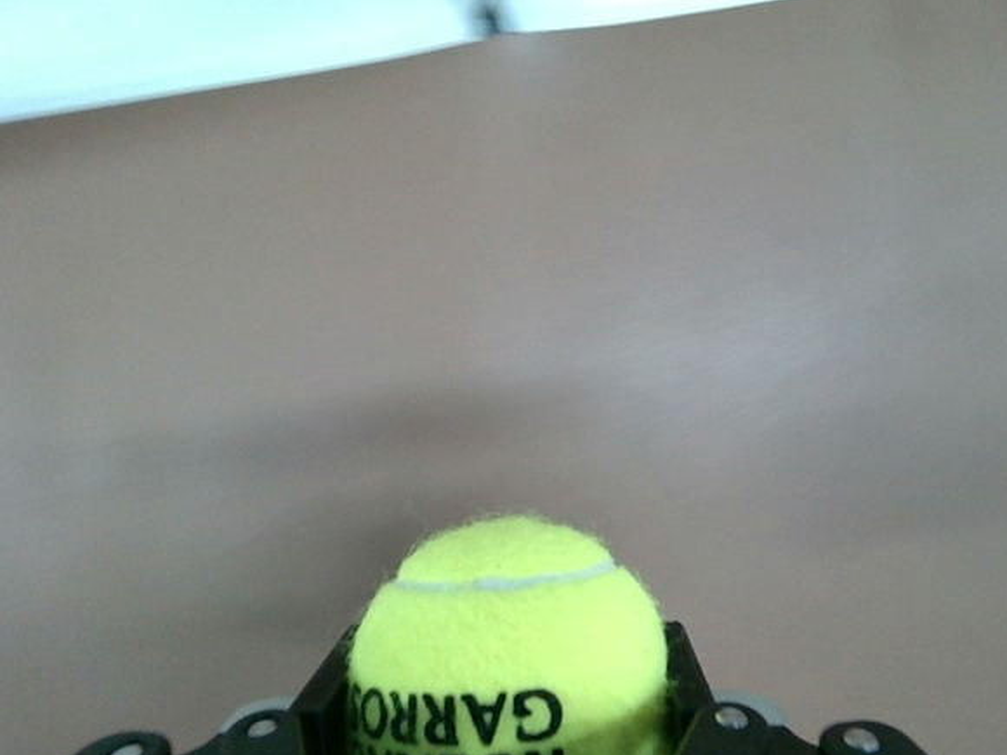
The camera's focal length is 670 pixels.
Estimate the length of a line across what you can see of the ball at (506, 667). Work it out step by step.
Real size ≈ 6.2 cm
Opposite edges: (349, 667), (665, 667)
Size in pixels = 665 - 349 = 316 px
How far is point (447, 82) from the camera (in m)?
0.323
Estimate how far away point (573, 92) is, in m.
0.324
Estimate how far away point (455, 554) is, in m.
0.142
